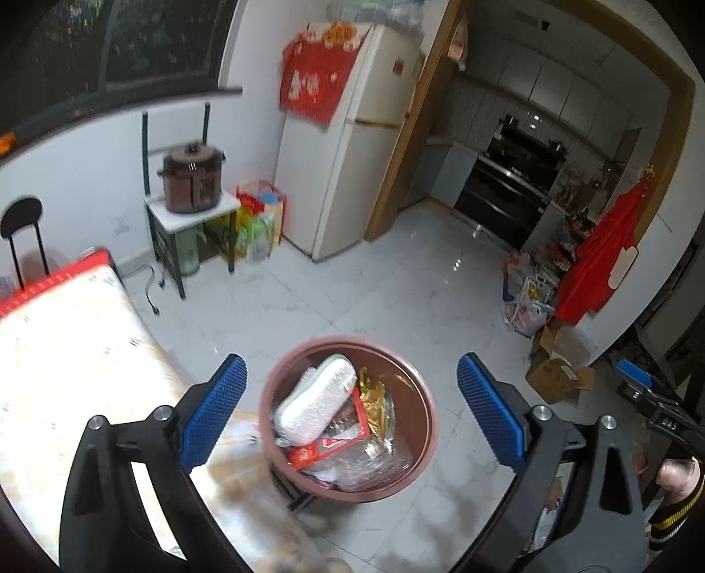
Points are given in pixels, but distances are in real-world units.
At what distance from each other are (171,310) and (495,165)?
3.029 m

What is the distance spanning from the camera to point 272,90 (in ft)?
4.038

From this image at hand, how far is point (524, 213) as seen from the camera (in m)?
2.407

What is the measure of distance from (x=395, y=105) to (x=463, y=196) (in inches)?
72.06

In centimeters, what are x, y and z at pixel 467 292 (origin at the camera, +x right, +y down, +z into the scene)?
(84.9, 7.0, 189.7)

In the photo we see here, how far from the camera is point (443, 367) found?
4.361 feet

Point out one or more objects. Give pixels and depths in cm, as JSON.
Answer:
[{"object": "fridge", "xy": [353, 146], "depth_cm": 119.7}, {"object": "bin", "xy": [348, 414], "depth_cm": 40.2}]

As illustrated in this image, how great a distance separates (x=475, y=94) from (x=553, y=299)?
2.533 metres

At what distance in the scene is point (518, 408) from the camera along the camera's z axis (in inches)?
2.76

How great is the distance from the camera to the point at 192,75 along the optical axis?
906 mm

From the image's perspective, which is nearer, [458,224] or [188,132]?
[188,132]

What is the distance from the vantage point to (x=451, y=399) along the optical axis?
118.5cm

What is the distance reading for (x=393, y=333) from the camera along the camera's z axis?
140.9cm

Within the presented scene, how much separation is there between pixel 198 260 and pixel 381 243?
4.242ft

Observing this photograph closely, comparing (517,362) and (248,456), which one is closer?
(248,456)

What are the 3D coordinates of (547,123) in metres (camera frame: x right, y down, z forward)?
(2.216, -1.811, 2.080)

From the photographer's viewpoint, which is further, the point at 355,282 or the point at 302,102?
the point at 355,282

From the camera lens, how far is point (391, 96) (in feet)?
3.749
